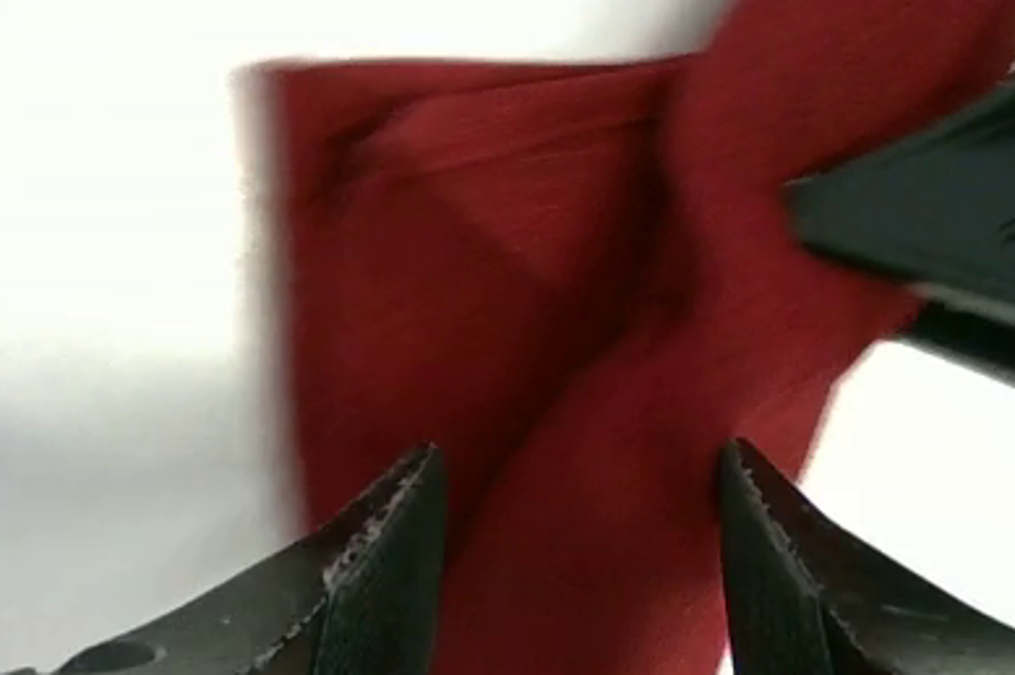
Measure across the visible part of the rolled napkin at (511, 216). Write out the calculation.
Real span ≈ 9.9 cm
Edge pixels: (269, 95), (839, 380)
Span in the image = √((839 - 269)² + (380 - 95)²) = 637 px
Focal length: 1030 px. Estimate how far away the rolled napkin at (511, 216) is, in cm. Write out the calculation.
Depth = focal length × real span / span in the image = 1030 × 9.9 / 637 = 16.0 cm
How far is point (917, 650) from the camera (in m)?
0.077
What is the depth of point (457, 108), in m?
0.157
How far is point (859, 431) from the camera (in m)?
0.245
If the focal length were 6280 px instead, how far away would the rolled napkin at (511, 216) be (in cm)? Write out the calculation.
Depth = focal length × real span / span in the image = 6280 × 9.9 / 637 = 97.6 cm
